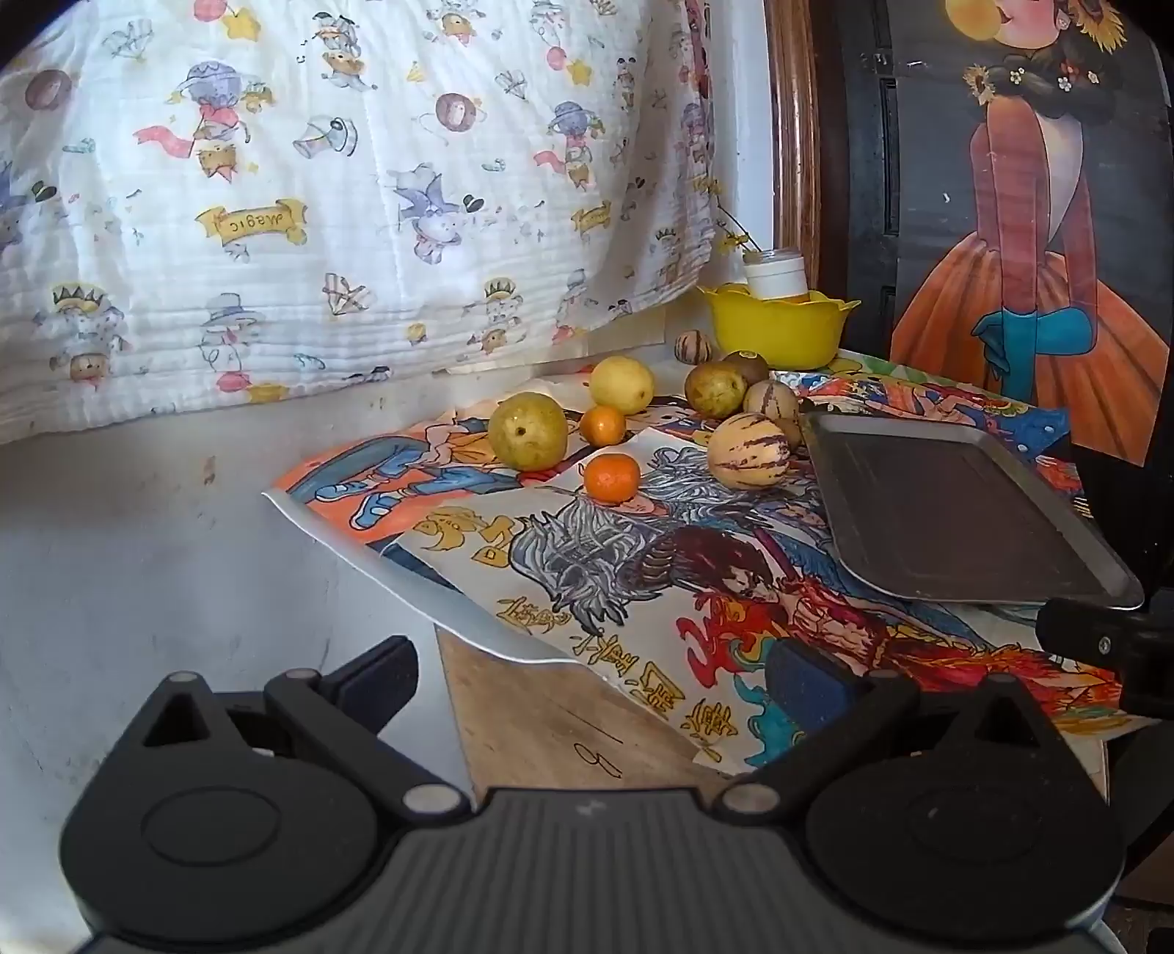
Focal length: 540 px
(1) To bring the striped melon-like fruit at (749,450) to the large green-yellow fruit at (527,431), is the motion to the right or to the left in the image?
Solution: Left
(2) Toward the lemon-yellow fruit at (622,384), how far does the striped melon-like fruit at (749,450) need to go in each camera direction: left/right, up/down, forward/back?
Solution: Left 6.9cm; up 7.3cm; forward 14.6cm
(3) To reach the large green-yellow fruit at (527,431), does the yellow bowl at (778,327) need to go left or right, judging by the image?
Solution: Left
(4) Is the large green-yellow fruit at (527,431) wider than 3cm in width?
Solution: Yes
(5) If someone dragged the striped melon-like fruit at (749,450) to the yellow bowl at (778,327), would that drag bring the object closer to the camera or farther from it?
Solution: Farther
